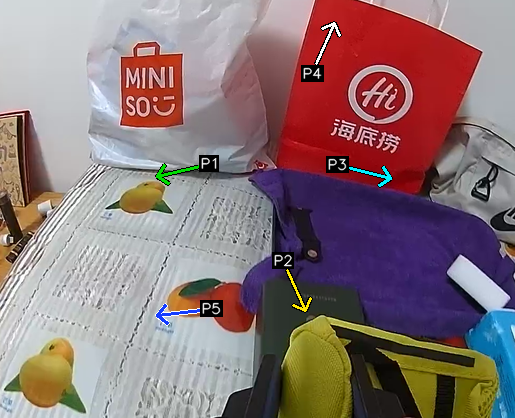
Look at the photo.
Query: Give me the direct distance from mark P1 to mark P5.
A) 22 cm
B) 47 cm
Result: A
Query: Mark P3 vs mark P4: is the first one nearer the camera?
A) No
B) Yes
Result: A
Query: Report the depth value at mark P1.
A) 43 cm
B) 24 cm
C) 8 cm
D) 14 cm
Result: A
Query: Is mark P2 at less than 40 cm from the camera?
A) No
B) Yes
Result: B
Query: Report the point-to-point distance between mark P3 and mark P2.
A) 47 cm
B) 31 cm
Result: B
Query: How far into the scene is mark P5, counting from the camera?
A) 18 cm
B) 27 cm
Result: B
